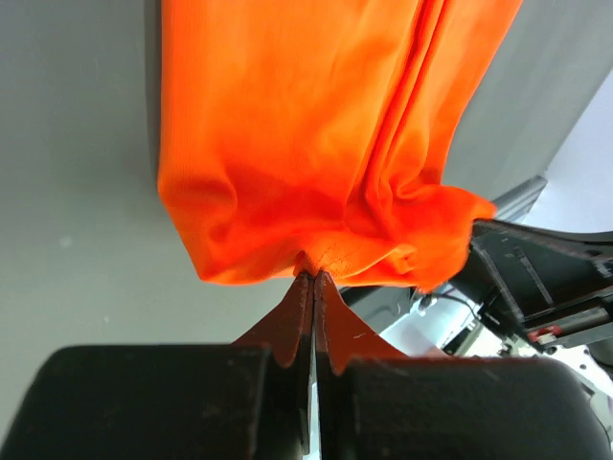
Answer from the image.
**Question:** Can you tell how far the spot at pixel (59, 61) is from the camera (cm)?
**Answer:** Roughly 10.5 centimeters.

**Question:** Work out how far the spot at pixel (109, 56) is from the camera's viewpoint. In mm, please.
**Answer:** Roughly 112 millimeters from the viewpoint.

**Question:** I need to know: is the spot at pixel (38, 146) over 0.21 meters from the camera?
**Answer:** no

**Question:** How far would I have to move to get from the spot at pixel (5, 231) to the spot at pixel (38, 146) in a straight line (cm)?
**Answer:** Around 3.2 centimeters, point to point.

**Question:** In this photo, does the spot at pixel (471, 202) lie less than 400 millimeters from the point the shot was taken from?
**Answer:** yes

